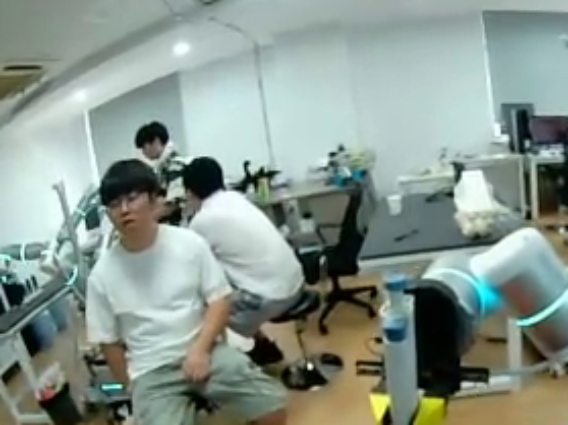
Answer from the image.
Operator: What's the 3D distance point (516, 204) to point (163, 25)? Answer in a sentence.
Robot: It's about 4.13 m.
Operator: Which is at a greater distance from the camera, point (172, 23) or point (369, 29)? Answer in a sentence.
Robot: Point (369, 29) is further.
Operator: Can you tell if point (446, 145) is more than 6 m away from the camera? Reply YES or NO.
Robot: NO
Operator: how about point (552, 198), is it farther than 2 m from the camera
Reply YES or NO.
Robot: YES
Operator: checking depth order, point (163, 25) or point (489, 208) nearer the camera? Answer in a sentence.
Robot: Pretty sure it's point (489, 208).
Operator: distance camera point (516, 204)
Tell me briefly.
Robot: Depth: 4.38 m.
Operator: Give me the direct distance from point (369, 29) to point (172, 23). Tell me briefly.
Robot: Roughly 2.31 m in a straight line.
